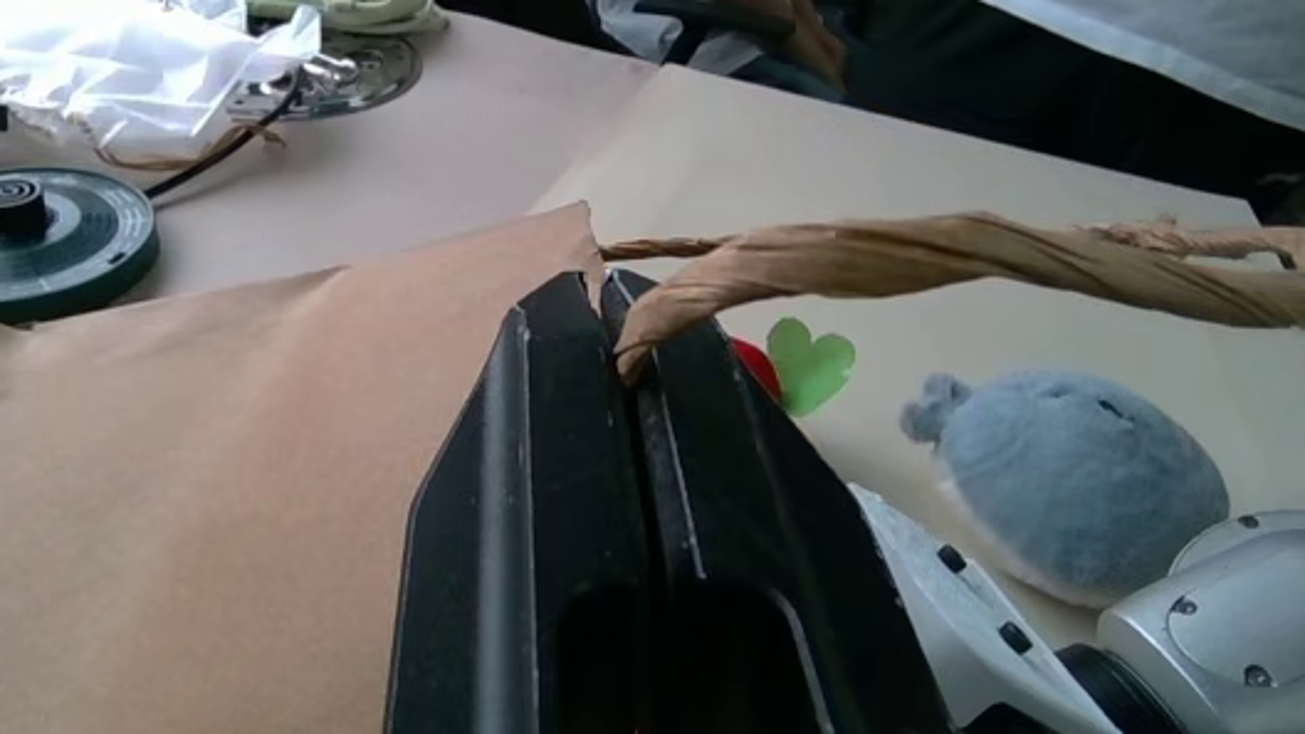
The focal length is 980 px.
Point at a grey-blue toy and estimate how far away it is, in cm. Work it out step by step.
Position in the image: (1088, 488)
Edge pixels: (985, 534), (1136, 395)
Apparent span = √((1136 - 985)² + (534 - 395)²) = 205 px
Actual span ≈ 6.8 cm
Distance from the camera = focal length · actual span / apparent span = 980 · 6.8 / 205 = 32.5 cm
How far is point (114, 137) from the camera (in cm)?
48.8
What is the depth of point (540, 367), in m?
0.070
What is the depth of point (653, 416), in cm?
6.8
